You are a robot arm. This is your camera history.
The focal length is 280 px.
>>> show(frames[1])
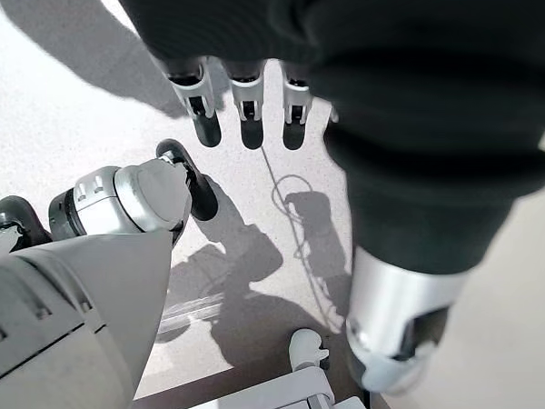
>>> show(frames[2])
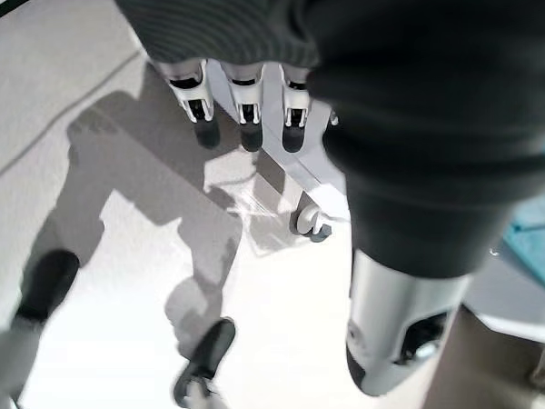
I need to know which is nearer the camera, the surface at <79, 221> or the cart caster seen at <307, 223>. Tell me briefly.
The surface at <79, 221> is closest.

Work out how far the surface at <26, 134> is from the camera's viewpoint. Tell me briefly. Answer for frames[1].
Maybe 556 mm.

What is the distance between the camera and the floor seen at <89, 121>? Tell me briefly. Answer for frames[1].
575 mm or so.

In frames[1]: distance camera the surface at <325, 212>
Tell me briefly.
About 726 mm from the camera.

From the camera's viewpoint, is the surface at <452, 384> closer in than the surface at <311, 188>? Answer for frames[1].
Yes.

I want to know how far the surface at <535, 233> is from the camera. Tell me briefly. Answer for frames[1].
Somewhere near 335 mm.

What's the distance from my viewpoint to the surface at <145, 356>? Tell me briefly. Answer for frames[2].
About 590 mm from the camera.

